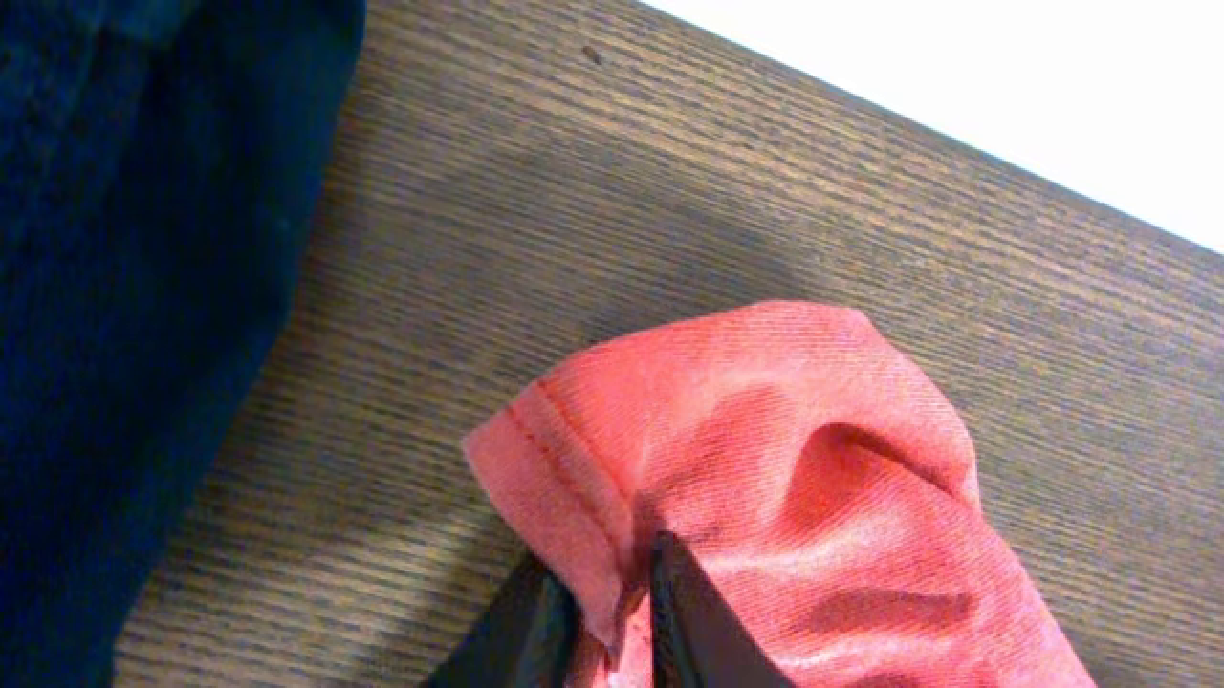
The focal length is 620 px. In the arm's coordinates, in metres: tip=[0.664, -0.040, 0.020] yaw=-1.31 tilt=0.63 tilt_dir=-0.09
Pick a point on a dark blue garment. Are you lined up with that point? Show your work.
Dark blue garment: at (132, 287)
Where the gripper would land, going straight down: (581, 540)
Offset right in the image ≈ -0.064 m
Offset up in the image ≈ 0.038 m
Image right, in the arm's axes = (cos(yaw), sin(yaw)) = (cos(-1.31), sin(-1.31)) = (0.258, -0.966)
Image up, in the arm's axes = (-sin(yaw), cos(yaw)) = (0.966, 0.258)
Move = offset right × image right + offset up × image up = -0.064 × (0.258, -0.966) + 0.038 × (0.966, 0.258) = (0.020, 0.072) m
Target = tip + move = (0.664, -0.040) + (0.020, 0.072) = (0.684, 0.032) m
Length of the move = √(0.020² + 0.072²) = 0.075 m
Lined up (within 0.02 m)? 0.075 ≥ 0.02, so no
